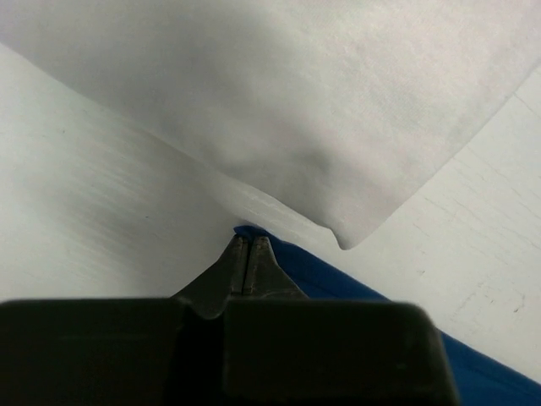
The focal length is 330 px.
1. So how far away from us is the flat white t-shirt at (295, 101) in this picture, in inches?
Looks like 3.7 inches.
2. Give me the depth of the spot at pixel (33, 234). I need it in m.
Close to 0.140 meters.
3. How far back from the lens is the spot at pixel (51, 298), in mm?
156 millimeters from the camera.
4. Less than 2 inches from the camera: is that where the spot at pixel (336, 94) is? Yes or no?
no
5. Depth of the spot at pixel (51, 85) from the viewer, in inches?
Estimated at 4.8 inches.
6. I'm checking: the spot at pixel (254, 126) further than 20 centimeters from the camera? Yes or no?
no
